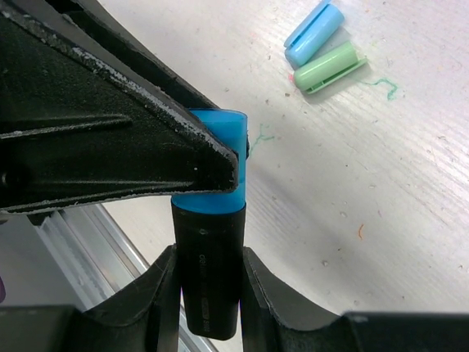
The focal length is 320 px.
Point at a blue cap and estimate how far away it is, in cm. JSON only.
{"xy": [326, 18], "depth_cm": 20.1}
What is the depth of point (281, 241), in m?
0.235
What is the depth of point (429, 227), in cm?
19.2
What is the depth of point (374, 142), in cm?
20.6
